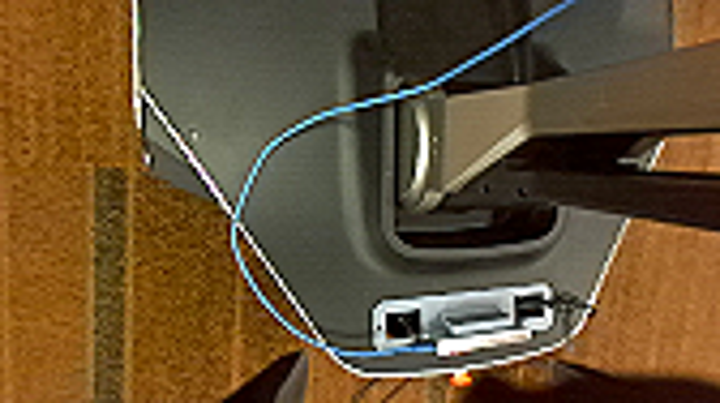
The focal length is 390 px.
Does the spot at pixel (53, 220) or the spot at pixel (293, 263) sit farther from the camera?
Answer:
spot at pixel (53, 220)
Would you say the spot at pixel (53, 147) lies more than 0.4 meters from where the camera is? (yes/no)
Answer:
Yes
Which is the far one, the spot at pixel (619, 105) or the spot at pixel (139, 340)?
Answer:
spot at pixel (139, 340)
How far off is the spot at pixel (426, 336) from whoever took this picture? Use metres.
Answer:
0.414
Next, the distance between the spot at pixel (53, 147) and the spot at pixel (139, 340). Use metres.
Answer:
0.342
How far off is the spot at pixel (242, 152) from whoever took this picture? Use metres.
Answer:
0.367
